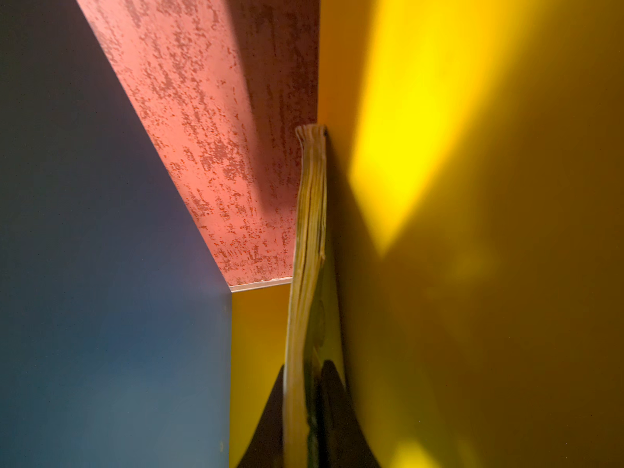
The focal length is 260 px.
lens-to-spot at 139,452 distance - 0.135 meters
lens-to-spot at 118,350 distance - 0.128 meters
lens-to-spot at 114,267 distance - 0.131 meters
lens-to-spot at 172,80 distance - 0.238 meters
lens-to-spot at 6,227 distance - 0.081 meters
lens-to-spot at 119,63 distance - 0.217 meters
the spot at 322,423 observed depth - 0.077 meters
